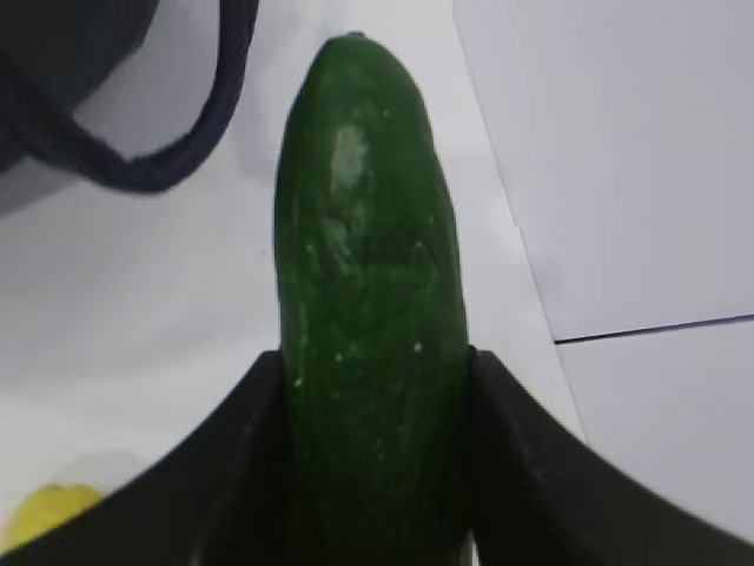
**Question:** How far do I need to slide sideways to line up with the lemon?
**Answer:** left by 4.8 inches

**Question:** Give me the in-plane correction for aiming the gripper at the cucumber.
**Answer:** left by 0.0 inches and up by 1.1 inches

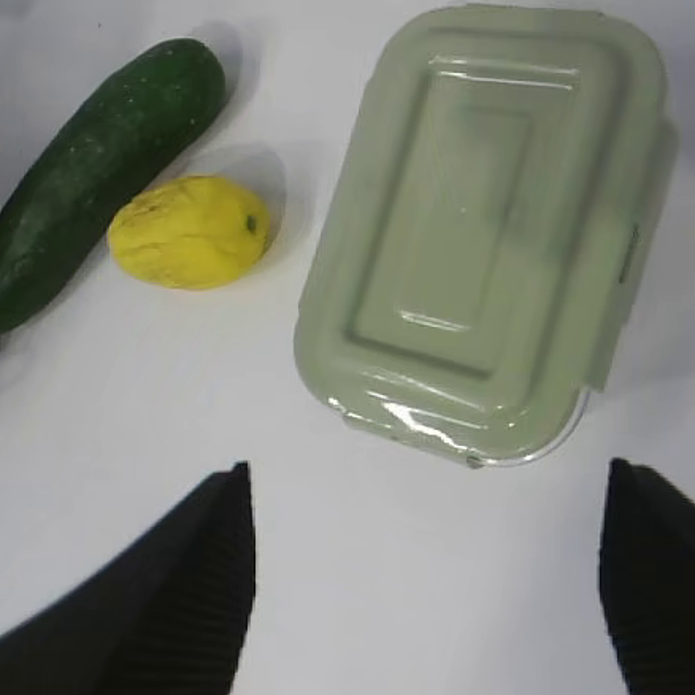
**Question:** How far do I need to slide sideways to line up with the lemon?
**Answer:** left by 3.5 inches

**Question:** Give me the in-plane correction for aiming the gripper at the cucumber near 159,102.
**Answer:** left by 4.3 inches and up by 1.2 inches

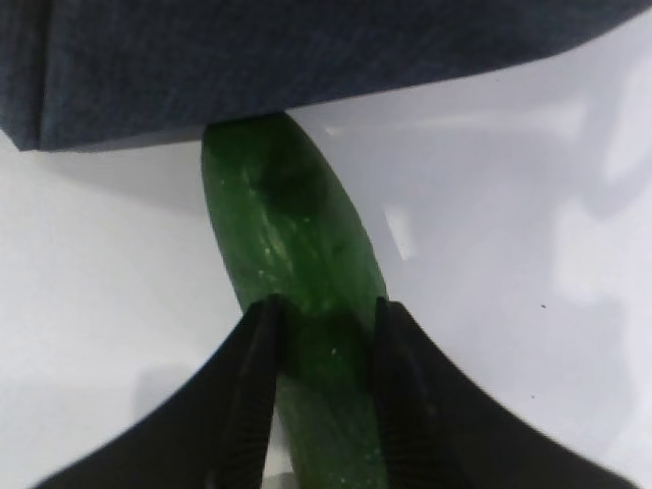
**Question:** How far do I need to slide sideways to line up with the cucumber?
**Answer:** left by 0.3 inches

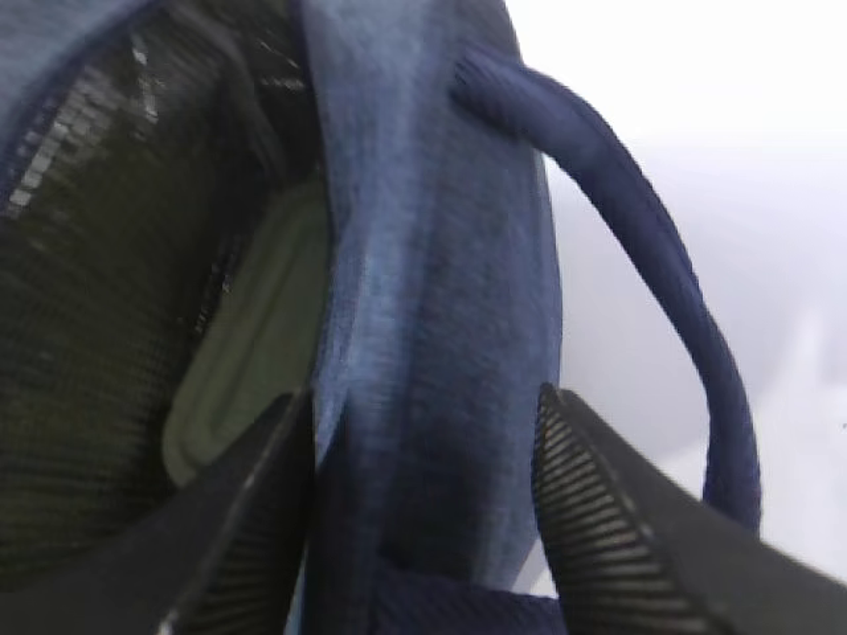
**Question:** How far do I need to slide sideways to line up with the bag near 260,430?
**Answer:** left by 1.0 inches

